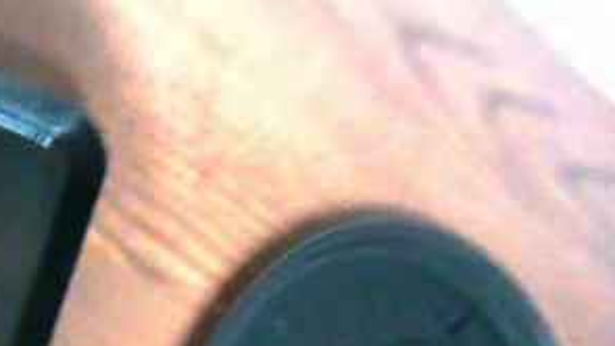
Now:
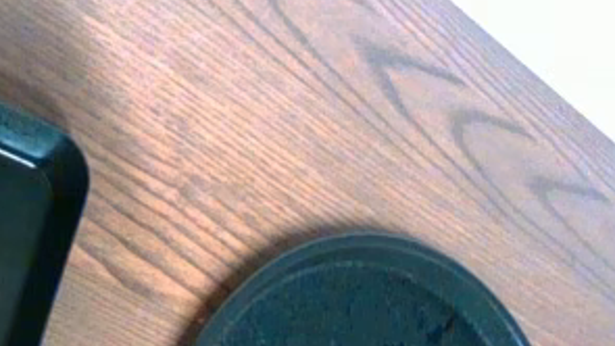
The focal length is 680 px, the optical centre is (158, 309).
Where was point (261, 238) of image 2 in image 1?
[282, 224]
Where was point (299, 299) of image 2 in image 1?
[319, 287]
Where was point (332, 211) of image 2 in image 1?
[355, 197]
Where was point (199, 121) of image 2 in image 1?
[221, 99]
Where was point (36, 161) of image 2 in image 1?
[50, 139]
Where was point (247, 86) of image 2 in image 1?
[272, 62]
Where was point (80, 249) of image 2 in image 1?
[94, 232]
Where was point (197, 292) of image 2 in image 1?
[213, 279]
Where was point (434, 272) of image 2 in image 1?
[459, 261]
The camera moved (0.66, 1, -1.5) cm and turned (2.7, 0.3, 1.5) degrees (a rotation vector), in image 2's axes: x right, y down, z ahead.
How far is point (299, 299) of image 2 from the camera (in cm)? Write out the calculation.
In image 1: (319, 287)
Lens distortion: small
Corrected for the turn = (319, 287) rotated by (-2.7, -0.3, -1.5) degrees = (315, 315)
Shift in x = 315 − 299 = 16 px
Pixels from centre = 315 − 158 = 157 px
Depth = (focal length × move right − pixels from centre × move ahead) / shift = (680 × 0.66 − 157 × (-1.5)) / 16 = (448.8 − (-235.5)) / 16 = 684.3 / 16 = 42.8 cm
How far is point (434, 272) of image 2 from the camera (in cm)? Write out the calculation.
In image 1: (459, 261)
Lens distortion: small
Corrected for the turn = (459, 261) rotated by (-2.7, -0.3, -1.5) degrees = (453, 285)
Shift in x = 453 − 434 = 19 px
Pixels from centre = 453 − 158 = 295 px
Depth = (focal length × move right − pixels from centre × move ahead) / shift = (680 × 0.66 − 295 × (-1.5)) / 19 = (448.8 − (-442.5)) / 19 = 891.3 / 19 = 46.9 cm
